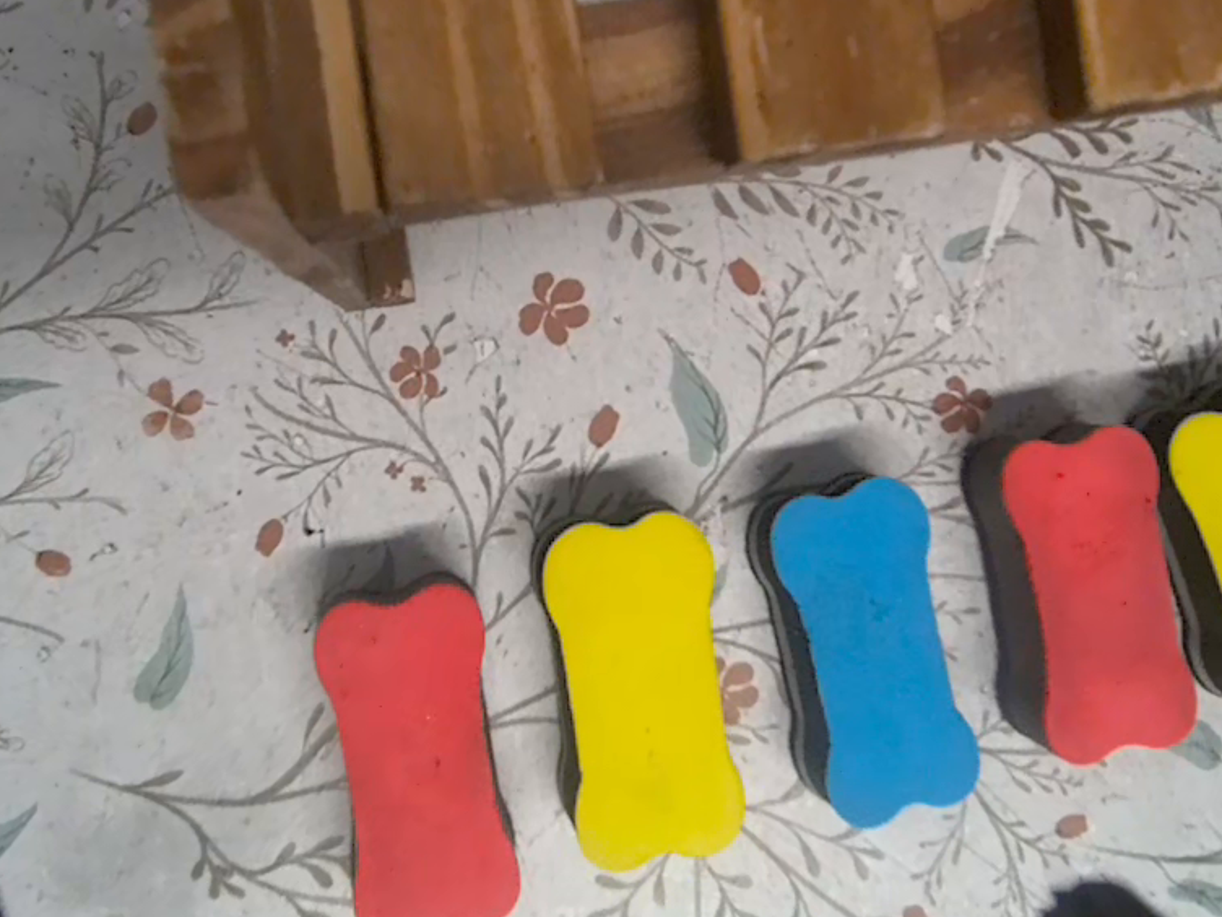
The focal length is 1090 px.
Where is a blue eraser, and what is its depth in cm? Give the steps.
Position in the image: (879, 734)
Edges: (787, 668), (940, 636)
Apparent size = √((940 - 787)² + (668 - 636)²) = 156 px
Actual size ≈ 3.5 cm
Distance = focal length · actual size / apparent size = 1090 · 3.5 / 156 = 24.5 cm
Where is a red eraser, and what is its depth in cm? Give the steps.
Position in the image: (402, 652)
Edges: (348, 775), (489, 752)
Apparent size = √((489 - 348)² + (775 - 752)²) = 143 px
Actual size ≈ 3.1 cm
Distance = focal length · actual size / apparent size = 1090 · 3.1 / 143 = 23.6 cm
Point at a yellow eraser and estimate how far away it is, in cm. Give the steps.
Position in the image: (652, 774)
Edges: (569, 700), (717, 681)
Apparent size = √((717 - 569)² + (700 - 681)²) = 149 px
Actual size ≈ 3.3 cm
Distance = focal length · actual size / apparent size = 1090 · 3.3 / 149 = 24.1 cm
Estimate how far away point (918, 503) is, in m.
0.247
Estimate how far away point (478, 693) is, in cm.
23.8
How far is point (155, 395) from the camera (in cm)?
25.4
